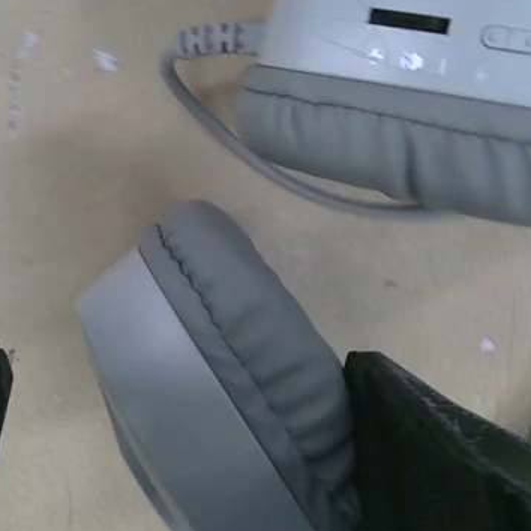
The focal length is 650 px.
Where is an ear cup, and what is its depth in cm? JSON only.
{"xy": [492, 161], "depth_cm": 12.2}
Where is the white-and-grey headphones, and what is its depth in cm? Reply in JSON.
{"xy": [501, 86], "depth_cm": 11.7}
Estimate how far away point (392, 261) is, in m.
0.218
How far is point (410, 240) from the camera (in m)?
0.218
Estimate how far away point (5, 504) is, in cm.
21.5
